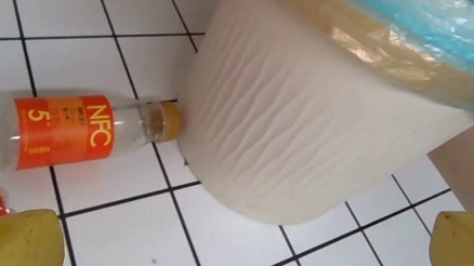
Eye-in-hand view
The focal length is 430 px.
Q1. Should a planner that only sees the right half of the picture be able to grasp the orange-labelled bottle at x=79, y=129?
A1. No.

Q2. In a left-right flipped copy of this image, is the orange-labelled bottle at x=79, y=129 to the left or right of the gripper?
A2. Right.

